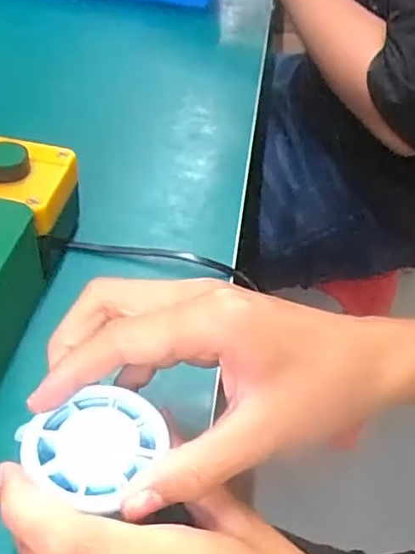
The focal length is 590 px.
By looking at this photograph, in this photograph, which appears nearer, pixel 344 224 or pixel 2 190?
pixel 2 190

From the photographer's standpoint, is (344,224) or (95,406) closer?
(95,406)

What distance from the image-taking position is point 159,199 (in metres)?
0.462

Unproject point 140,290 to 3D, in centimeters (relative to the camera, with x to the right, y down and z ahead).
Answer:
(-2.9, 0.6, 26.1)

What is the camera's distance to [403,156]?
2.087 ft

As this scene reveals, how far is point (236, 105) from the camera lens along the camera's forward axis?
23.66 inches

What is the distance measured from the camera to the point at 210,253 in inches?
16.14

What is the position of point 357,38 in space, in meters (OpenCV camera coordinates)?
(0.156, -0.247, 0.611)

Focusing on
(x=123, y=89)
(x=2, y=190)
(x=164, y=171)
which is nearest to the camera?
(x=2, y=190)

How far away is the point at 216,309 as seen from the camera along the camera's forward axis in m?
0.232

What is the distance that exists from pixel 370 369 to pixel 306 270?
0.570 metres

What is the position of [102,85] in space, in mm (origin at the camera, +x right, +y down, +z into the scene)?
(-110, -202, 641)

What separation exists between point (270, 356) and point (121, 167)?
1.045 feet

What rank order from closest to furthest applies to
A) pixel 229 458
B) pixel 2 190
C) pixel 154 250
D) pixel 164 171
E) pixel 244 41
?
pixel 229 458 → pixel 2 190 → pixel 154 250 → pixel 164 171 → pixel 244 41

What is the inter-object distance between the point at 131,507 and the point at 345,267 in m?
0.639

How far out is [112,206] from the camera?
45.8 centimetres

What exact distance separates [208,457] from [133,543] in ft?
0.129

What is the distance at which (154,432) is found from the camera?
251 millimetres

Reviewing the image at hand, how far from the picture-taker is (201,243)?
0.417m

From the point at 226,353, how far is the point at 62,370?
66mm

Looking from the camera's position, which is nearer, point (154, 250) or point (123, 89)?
point (154, 250)

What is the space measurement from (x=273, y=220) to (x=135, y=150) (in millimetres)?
274

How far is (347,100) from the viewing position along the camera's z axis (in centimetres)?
66.3
